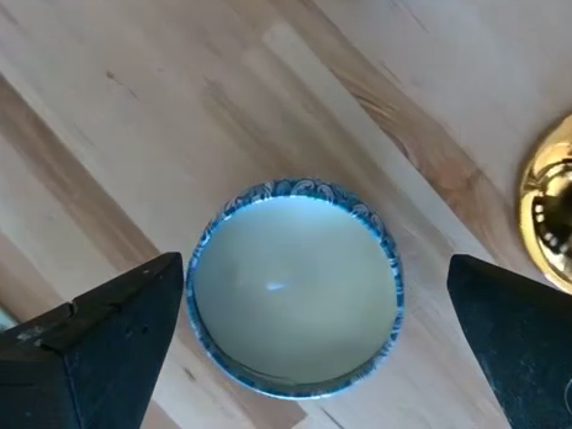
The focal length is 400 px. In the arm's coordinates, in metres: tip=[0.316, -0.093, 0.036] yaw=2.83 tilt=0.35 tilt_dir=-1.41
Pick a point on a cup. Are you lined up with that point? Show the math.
Cup: at (296, 289)
Spot straight below the gripper: (320, 280)
Gap right in the image ≈ -0.006 m
Gap up in the image ≈ -0.002 m
Image right, in the arm's axes = (cos(yaw), sin(yaw)) = (cos(2.83), sin(2.83)) = (-0.952, 0.307)
Image up, in the arm's axes = (-sin(yaw), cos(yaw)) = (-0.307, -0.952)
Move = gap right × image right + gap up × image up = -0.006 × (-0.952, 0.307) + (-0.002) × (-0.307, -0.952) = (0.006, 0.000) m
New position = tip + move = (0.316, -0.093) + (0.006, 0.000) = (0.322, -0.093) m
Distance to move = √(0.006² + 0.000²) = 0.006 m
Lined up (within 0.02 m)? 0.006 < 0.02, so yes
